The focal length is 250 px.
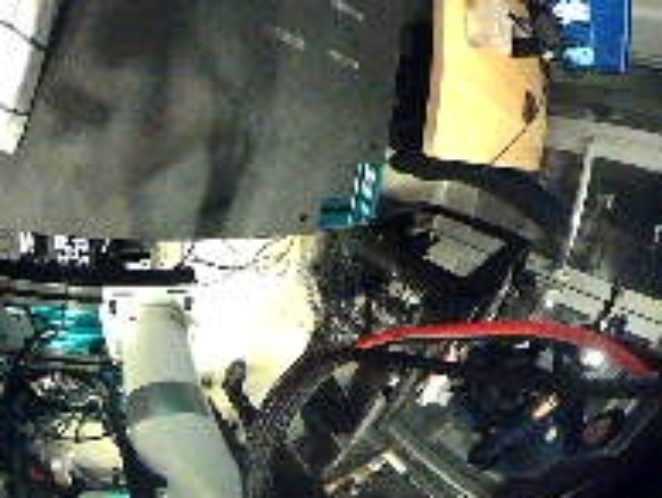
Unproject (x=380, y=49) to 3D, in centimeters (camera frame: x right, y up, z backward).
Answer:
(7.3, 24.1, -25.6)

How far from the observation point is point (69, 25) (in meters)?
0.077

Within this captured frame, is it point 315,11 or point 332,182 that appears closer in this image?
point 315,11

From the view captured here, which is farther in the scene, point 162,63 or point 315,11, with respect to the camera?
point 315,11

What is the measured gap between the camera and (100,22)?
0.092 metres

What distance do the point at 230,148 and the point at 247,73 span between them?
74 mm

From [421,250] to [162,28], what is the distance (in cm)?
192.3

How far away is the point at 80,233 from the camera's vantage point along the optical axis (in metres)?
0.166

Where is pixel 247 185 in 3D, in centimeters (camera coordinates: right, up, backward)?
(-8.2, 6.0, -24.0)

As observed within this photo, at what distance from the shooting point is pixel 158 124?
6.46 inches

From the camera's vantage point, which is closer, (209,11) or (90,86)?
(90,86)

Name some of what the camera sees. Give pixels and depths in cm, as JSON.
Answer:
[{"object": "wooden desk", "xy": [482, 56], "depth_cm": 44.0}, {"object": "mat", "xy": [216, 83], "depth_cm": 17.4}]

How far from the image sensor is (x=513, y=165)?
0.775 metres

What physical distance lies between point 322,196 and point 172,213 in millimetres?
169

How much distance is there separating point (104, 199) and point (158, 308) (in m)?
0.202

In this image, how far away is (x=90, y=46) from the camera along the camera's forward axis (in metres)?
0.098

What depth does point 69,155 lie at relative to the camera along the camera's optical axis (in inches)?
5.19

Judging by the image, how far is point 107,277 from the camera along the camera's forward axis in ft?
0.918
